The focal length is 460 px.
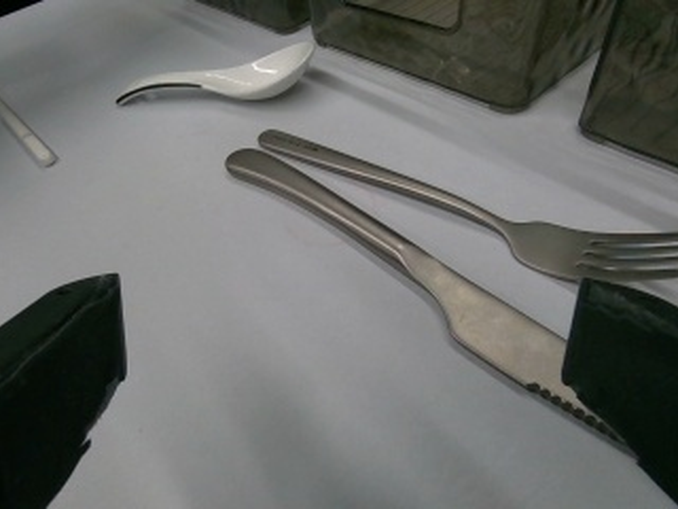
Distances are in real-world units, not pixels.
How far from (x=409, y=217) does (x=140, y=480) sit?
0.133 meters

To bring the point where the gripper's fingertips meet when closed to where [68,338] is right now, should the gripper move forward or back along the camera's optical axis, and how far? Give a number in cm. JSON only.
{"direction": "back", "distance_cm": 4.9}

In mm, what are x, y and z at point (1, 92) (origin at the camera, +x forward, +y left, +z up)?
(328, 259, 125)

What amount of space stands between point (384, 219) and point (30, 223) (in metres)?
0.179

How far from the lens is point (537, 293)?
0.160 metres

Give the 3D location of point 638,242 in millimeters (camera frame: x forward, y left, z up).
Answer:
(166, -101, 4)

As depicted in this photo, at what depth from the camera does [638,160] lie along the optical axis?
0.192 metres

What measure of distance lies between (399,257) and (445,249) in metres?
0.018

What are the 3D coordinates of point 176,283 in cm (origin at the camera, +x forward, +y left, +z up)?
(18.4, 6.7, -1.2)

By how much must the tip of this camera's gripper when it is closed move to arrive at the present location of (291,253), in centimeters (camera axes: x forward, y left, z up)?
(7.3, 1.8, 0.7)

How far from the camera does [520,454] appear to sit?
0.129m

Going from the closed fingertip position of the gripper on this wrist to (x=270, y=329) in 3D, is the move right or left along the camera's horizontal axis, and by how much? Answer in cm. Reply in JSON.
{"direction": "left", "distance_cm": 2.3}

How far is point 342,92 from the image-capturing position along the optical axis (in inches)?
9.96

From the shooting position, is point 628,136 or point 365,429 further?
point 628,136

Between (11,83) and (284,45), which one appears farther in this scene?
(11,83)

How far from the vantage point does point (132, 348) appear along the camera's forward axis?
167 mm

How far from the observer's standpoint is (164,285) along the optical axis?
184mm

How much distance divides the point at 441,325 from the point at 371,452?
0.047 metres

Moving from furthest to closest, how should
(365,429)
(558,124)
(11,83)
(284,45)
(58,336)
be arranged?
1. (11,83)
2. (284,45)
3. (558,124)
4. (365,429)
5. (58,336)

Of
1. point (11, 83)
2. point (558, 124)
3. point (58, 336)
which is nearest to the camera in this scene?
point (58, 336)

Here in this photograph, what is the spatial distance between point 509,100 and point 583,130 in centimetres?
3.4

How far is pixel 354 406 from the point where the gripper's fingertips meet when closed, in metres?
0.051

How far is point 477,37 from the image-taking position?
211 mm

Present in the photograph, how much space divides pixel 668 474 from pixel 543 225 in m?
0.114

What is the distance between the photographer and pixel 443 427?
0.447 ft

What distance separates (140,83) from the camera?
28.0cm

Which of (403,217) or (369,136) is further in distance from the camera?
(369,136)
